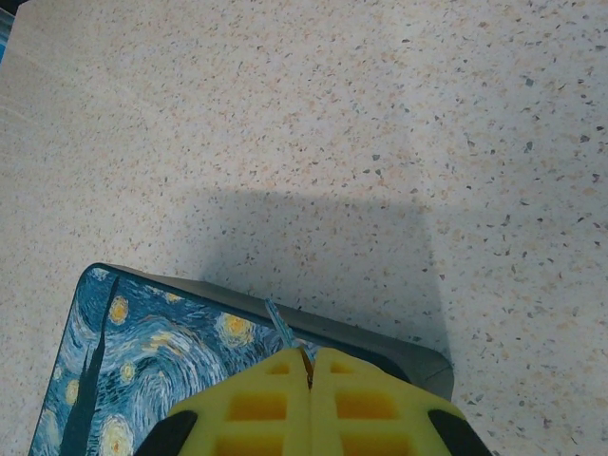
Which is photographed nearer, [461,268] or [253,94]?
[461,268]

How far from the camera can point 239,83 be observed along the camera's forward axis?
0.270 meters

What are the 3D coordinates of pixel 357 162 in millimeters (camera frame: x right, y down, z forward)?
(29, -38, 207)

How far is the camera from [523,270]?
0.514 ft

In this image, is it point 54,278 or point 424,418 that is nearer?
point 424,418

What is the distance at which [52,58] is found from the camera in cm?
45.0

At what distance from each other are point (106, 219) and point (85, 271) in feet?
0.495

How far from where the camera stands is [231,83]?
0.275 m

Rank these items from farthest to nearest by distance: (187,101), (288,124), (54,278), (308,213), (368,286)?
(54,278), (187,101), (288,124), (308,213), (368,286)

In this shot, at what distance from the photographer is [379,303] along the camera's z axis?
0.185m

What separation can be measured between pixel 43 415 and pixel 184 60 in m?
0.269

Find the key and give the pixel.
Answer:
(279, 322)

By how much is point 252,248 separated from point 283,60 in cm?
13.0

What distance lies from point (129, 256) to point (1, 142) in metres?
0.341

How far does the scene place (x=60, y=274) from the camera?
338mm

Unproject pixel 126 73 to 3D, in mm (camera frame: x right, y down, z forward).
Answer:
(-171, -152, 353)

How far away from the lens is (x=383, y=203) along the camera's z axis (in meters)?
0.195

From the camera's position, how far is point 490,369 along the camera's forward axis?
0.155 meters
